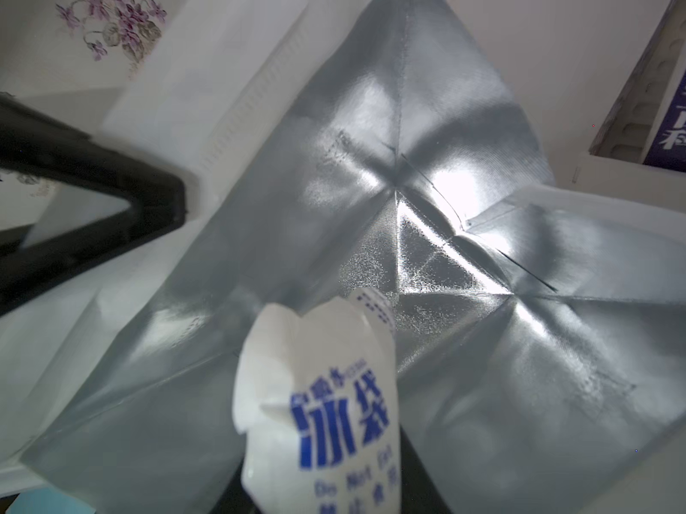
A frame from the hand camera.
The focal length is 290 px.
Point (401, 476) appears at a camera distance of 2.4 in.
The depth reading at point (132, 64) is 15.4 in.
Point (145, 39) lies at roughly 15.4 in from the camera.
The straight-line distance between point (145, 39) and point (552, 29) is 21.5 in.
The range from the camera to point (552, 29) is 15.0 in.
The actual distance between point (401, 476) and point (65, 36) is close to 21.4 in.
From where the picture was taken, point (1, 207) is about 14.3 in away.
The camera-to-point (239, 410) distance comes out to 2.4 in.
